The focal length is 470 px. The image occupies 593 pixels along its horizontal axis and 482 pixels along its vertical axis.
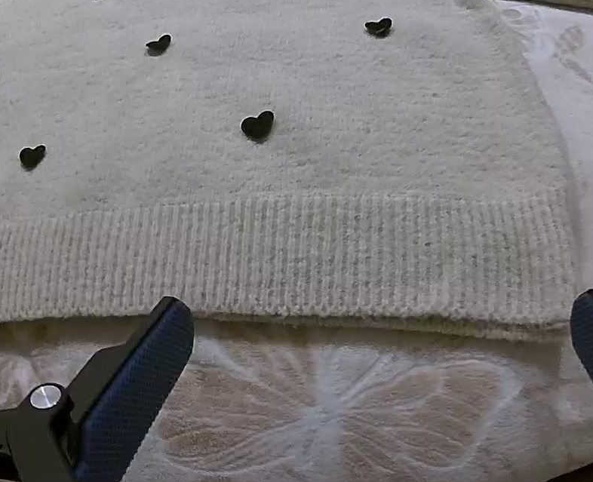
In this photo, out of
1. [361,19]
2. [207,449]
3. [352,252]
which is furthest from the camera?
[361,19]

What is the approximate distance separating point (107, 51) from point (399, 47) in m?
0.21

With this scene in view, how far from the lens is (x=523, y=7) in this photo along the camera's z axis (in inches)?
12.46

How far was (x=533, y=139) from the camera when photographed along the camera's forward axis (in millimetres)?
224

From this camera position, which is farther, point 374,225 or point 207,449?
point 374,225

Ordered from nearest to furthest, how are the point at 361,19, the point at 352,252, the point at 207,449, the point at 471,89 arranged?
the point at 207,449, the point at 352,252, the point at 471,89, the point at 361,19

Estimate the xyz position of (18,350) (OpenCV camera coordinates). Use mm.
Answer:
(-141, 60, 201)

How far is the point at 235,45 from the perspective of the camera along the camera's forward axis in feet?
0.96

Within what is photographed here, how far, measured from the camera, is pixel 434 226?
0.686 ft

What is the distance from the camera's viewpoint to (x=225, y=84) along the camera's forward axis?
272 mm

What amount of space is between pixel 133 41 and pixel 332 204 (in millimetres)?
210

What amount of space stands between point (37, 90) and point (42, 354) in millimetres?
200

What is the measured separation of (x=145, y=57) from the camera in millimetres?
296

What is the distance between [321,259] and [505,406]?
10.3 centimetres

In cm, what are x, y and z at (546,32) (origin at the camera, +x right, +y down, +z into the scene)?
(19.2, -15.9, 29.8)

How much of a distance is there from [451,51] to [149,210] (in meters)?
0.21

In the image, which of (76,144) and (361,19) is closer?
(76,144)

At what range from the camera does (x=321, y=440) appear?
0.18 meters

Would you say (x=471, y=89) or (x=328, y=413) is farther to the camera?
(x=471, y=89)

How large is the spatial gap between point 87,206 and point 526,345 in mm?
226

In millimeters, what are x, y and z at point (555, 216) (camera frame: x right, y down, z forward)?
(121, -9, 196)

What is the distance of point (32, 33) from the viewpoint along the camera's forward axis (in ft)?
1.12

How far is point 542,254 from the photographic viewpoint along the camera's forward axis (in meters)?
0.19
